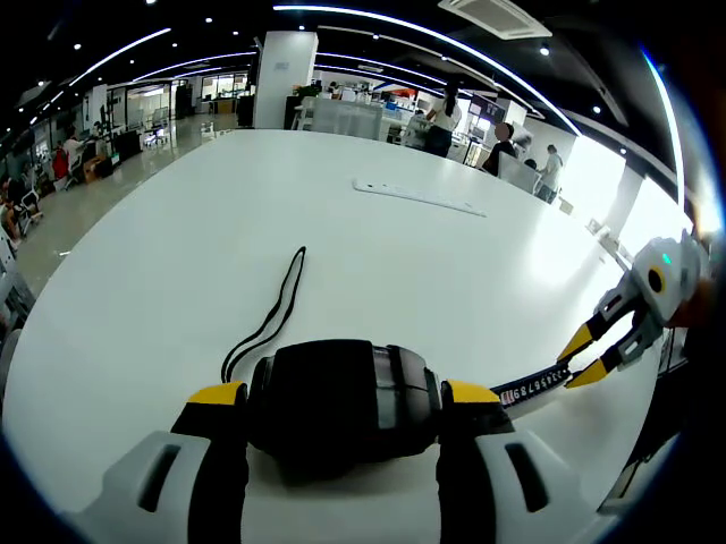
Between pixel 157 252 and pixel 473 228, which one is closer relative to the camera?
pixel 157 252

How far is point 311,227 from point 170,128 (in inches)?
226.08

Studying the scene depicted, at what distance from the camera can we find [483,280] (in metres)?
0.27

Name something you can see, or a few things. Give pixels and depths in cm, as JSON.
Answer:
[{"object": "black strap", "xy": [270, 316], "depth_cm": 17.5}, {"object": "black tape measure", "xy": [342, 379], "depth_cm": 7.8}]

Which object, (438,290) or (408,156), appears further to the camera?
(408,156)

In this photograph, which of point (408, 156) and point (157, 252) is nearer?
point (157, 252)

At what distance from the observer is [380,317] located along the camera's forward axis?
20.0cm

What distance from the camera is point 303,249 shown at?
235 millimetres

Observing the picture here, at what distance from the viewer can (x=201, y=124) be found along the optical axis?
3804 mm

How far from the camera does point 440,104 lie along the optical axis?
2.24 metres

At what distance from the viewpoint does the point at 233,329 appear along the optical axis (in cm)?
16.3

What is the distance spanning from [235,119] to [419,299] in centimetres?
591.0

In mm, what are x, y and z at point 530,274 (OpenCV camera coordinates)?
(291, 0, 314)

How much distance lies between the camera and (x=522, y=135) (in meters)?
2.72

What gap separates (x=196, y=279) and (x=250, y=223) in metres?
0.10

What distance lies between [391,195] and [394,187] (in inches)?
1.81

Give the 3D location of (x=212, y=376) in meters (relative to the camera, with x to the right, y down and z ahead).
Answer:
(-0.094, 0.069, 0.132)

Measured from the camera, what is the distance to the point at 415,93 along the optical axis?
187.33 inches
